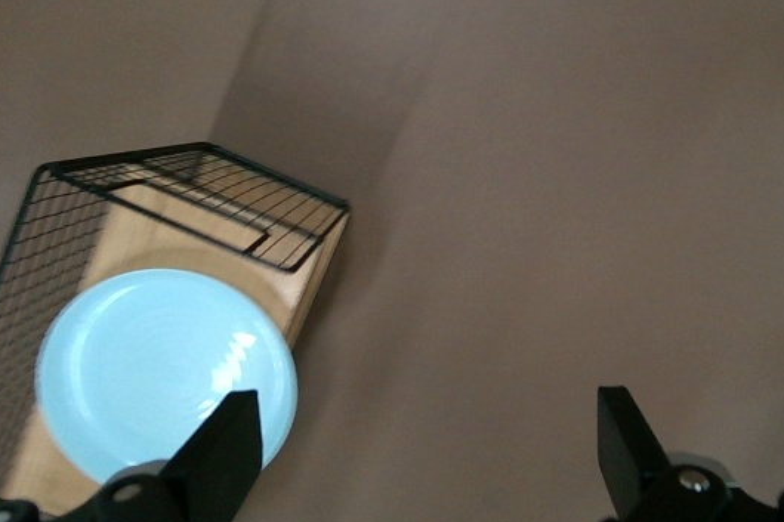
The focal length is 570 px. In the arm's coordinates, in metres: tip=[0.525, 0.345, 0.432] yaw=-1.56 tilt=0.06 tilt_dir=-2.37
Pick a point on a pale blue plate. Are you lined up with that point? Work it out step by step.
Pale blue plate: at (142, 355)
Spot straight below the gripper: (435, 180)
Error right in the image ≈ -0.219 m
Error up in the image ≈ -0.103 m
Image right, in the arm's axes = (cos(yaw), sin(yaw)) = (cos(-1.56), sin(-1.56)) = (0.011, -1.000)
Image up, in the arm's axes = (-sin(yaw), cos(yaw)) = (1.000, 0.011)
Move = error right * image right + error up * image up = -0.219 * (0.011, -1.000) + (-0.103) * (1.000, 0.011) = (-0.105, 0.218) m
Goal = tip + move = (0.525, 0.345) + (-0.105, 0.218) = (0.420, 0.563) m
Length of the move = sqrt((-0.105)^2 + 0.218^2) = 0.242 m
Lined up (within 0.02 m)? 0.242 >= 0.02, so no
